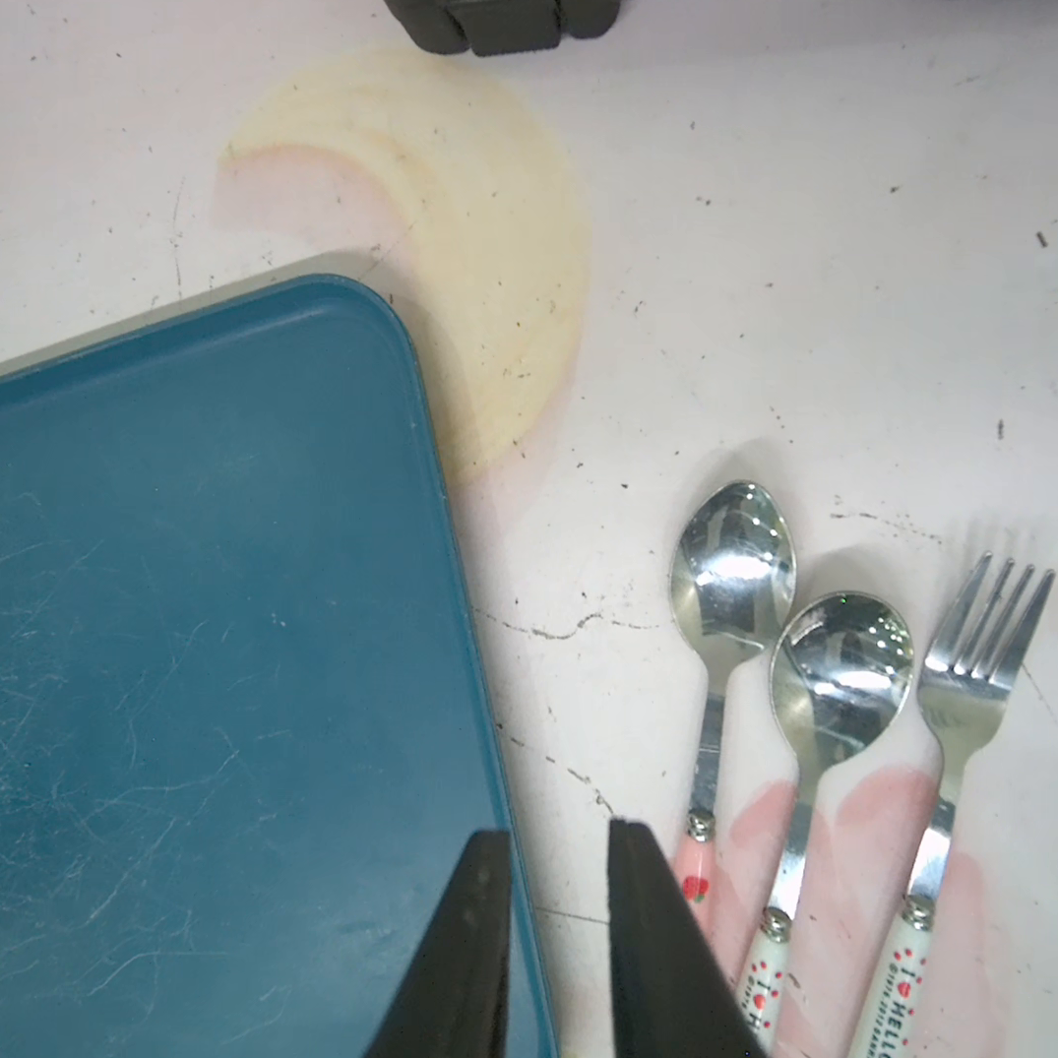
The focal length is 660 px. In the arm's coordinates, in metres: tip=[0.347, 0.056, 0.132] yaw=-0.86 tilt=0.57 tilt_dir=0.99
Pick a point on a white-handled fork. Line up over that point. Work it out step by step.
White-handled fork: at (980, 662)
Going straight down, the gripper lands at: (619, 692)
Error right in the image ≈ 0.105 m
Error up in the image ≈ 0.013 m
Image right, in the arm's axes = (cos(yaw), sin(yaw)) = (cos(-0.86), sin(-0.86)) = (0.652, -0.758)
Image up, in the arm's axes = (-sin(yaw), cos(yaw)) = (0.758, 0.652)
Move = error right × image right + error up × image up = 0.105 × (0.652, -0.758) + 0.013 × (0.758, 0.652) = (0.078, -0.071) m
Target = tip + move = (0.347, 0.056) + (0.078, -0.071) = (0.425, -0.015) m
Distance to move = √(0.078² + (-0.071)²) = 0.105 m
Lined up before the move (within 0.02 m)? 0.105 ≥ 0.02, so no
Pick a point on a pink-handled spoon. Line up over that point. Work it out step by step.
Pink-handled spoon: at (733, 572)
Going straight down, the gripper lands at: (619, 692)
Error right in the image ≈ 0.034 m
Error up in the image ≈ 0.037 m
Image right, in the arm's axes = (cos(yaw), sin(yaw)) = (cos(-0.86), sin(-0.86)) = (0.652, -0.758)
Image up, in the arm's axes = (-sin(yaw), cos(yaw)) = (0.758, 0.652)
Move = error right × image right + error up × image up = 0.034 × (0.652, -0.758) + 0.037 × (0.758, 0.652) = (0.050, -0.002) m
Target = tip + move = (0.347, 0.056) + (0.050, -0.002) = (0.397, 0.054) m
Distance to move = √(0.050² + (-0.002)²) = 0.050 m
Lined up before the move (within 0.02 m)? 0.050 ≥ 0.02, so no
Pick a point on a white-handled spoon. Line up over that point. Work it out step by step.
White-handled spoon: at (841, 684)
Going straight down, the gripper lands at: (619, 692)
Error right in the image ≈ 0.061 m
Error up in the image ≈ 0.010 m
Image right, in the arm's axes = (cos(yaw), sin(yaw)) = (cos(-0.86), sin(-0.86)) = (0.652, -0.758)
Image up, in the arm's axes = (-sin(yaw), cos(yaw)) = (0.758, 0.652)
Move = error right × image right + error up × image up = 0.061 × (0.652, -0.758) + 0.010 × (0.758, 0.652) = (0.047, -0.040) m
Target = tip + move = (0.347, 0.056) + (0.047, -0.040) = (0.394, 0.016) m
Distance to move = √(0.047² + (-0.040)²) = 0.062 m
Lined up before the move (within 0.02 m)? 0.062 ≥ 0.02, so no
